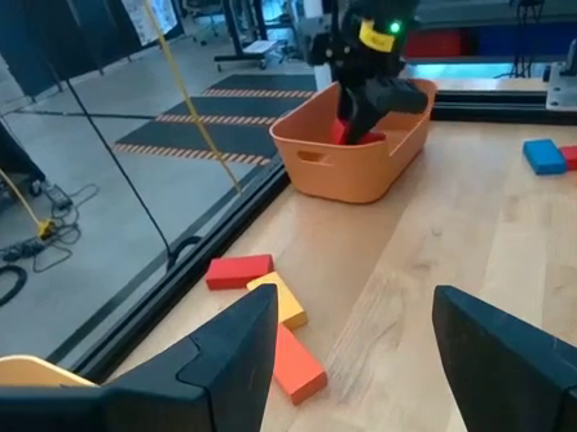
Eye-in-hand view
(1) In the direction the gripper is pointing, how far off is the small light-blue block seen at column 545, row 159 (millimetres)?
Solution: approx. 367 mm
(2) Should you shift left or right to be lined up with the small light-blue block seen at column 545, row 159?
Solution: right
